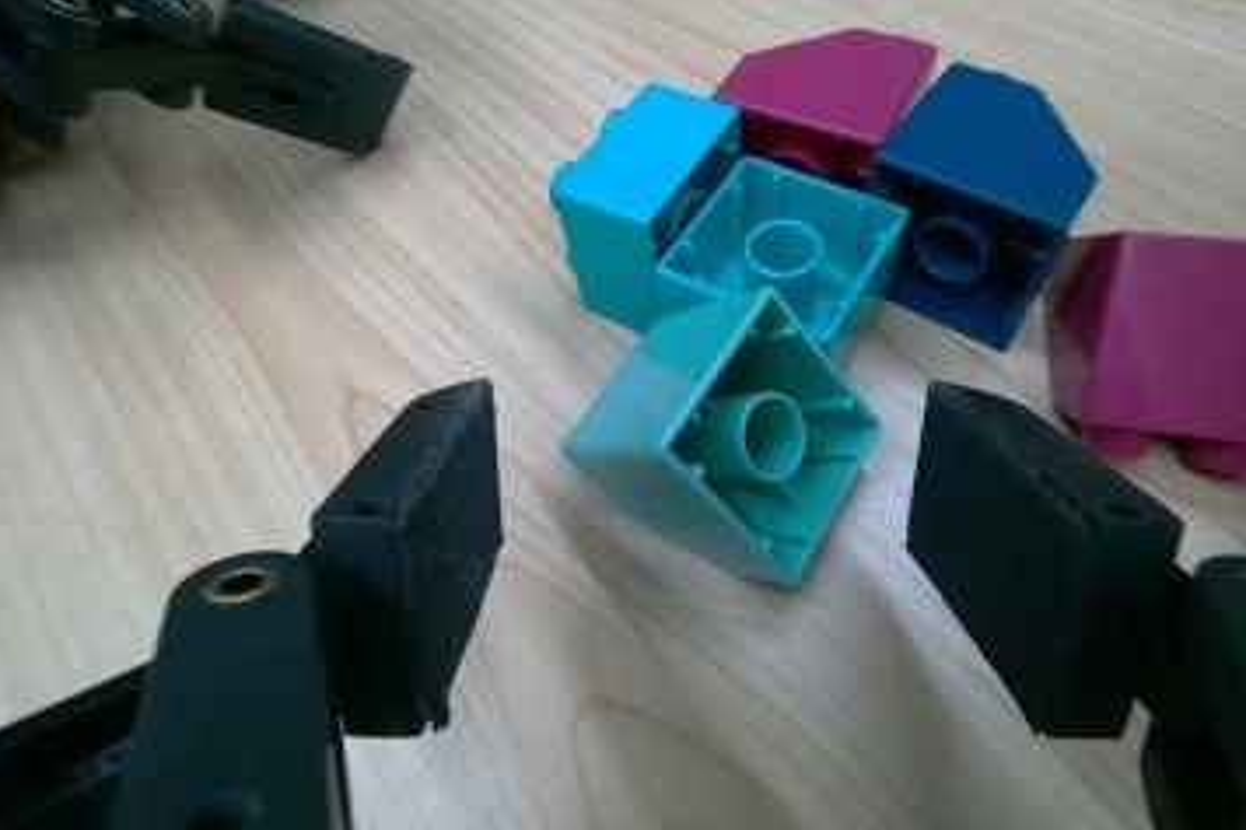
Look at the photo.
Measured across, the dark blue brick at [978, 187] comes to 3.1 centimetres.
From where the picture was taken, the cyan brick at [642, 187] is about 12.5 centimetres away.
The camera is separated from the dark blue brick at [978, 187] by 11.7 centimetres.
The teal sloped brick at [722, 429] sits 11.0 centimetres from the camera.
